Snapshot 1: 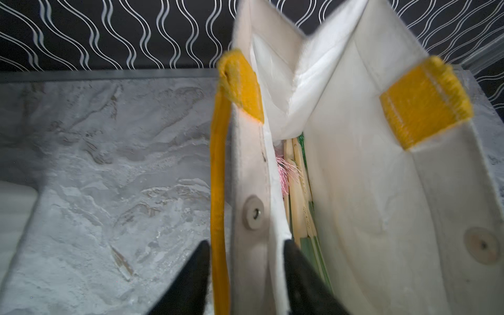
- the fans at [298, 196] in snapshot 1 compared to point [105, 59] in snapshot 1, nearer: The fans at [298, 196] in snapshot 1
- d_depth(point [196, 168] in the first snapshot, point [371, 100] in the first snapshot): 5.9 inches
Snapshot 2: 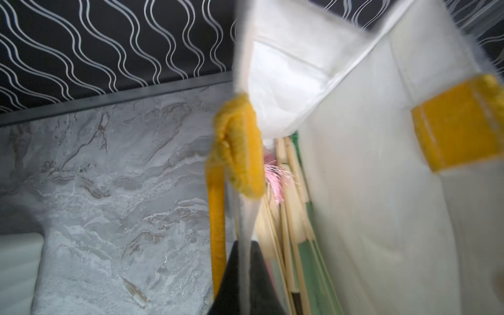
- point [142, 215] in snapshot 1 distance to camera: 10.3 inches
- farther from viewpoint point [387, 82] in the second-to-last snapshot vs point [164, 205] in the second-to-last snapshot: Point [164, 205] in the second-to-last snapshot
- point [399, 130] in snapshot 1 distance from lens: 5.0 inches
